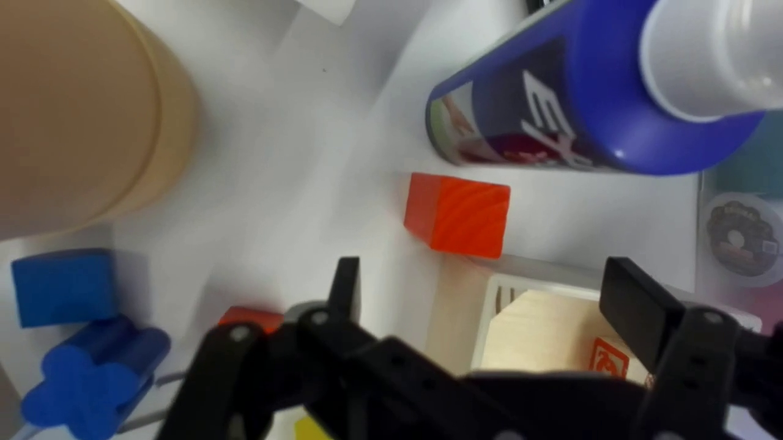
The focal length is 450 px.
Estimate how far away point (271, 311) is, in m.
0.227
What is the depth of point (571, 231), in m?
0.251
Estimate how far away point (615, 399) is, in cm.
8.9
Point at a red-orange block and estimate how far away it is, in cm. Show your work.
Position in the image: (457, 206)
Edge pixels: (450, 252), (461, 179)
Apparent span = √((461 − 450)² + (252 − 179)²) = 74 px
Actual span ≈ 2.9 cm
Depth = focal length × actual span ÷ apparent span = 450 × 2.9 ÷ 74 = 17.6 cm
